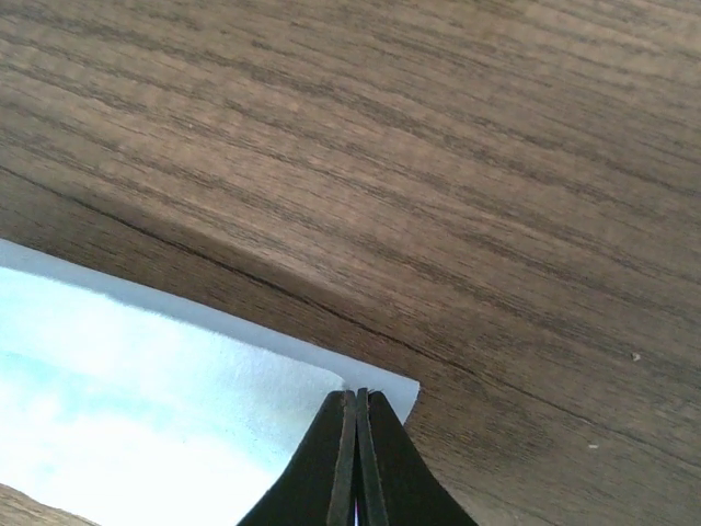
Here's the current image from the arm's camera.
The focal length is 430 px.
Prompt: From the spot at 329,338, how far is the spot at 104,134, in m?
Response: about 0.096 m

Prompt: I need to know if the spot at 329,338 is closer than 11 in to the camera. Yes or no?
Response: yes

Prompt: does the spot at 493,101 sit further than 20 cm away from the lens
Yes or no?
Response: no

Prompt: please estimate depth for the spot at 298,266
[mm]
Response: about 128 mm

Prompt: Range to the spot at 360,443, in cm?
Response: about 7.4 cm

